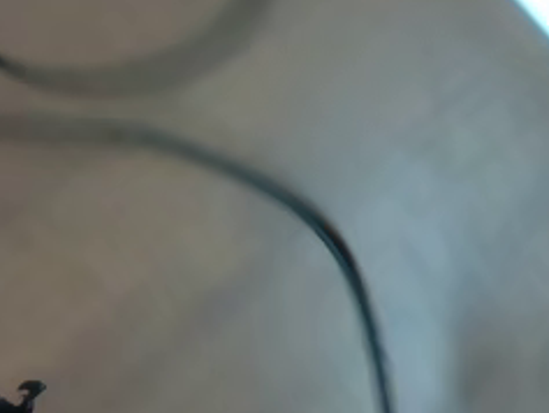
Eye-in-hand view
1. Please report the distance between the lens and the spot at column 531, row 254. (in cm) A rough figure will do. Use a full sentence.
The spot at column 531, row 254 is at a depth of 26 centimeters.
2. I need the actual distance from the spot at column 482, row 145 to the spot at column 163, row 344, not the on-screen one. (in cm) A rough figure will do. Use a full sentence.
The distance from the spot at column 482, row 145 to the spot at column 163, row 344 is 15 centimeters.
3. From where the camera stands, is the spot at column 476, row 388 or the spot at column 163, row 344 closer? Use a full sentence.
Comparing the spot at column 476, row 388 with the spot at column 163, row 344, the nearer to the camera is the spot at column 476, row 388.
4. ok so the spot at column 399, row 237 and the spot at column 33, row 110, which one is further away from the camera in this shot
Use a full sentence.
Seen from the camera, of the spot at column 399, row 237 and the spot at column 33, row 110 the further one is the spot at column 33, row 110.
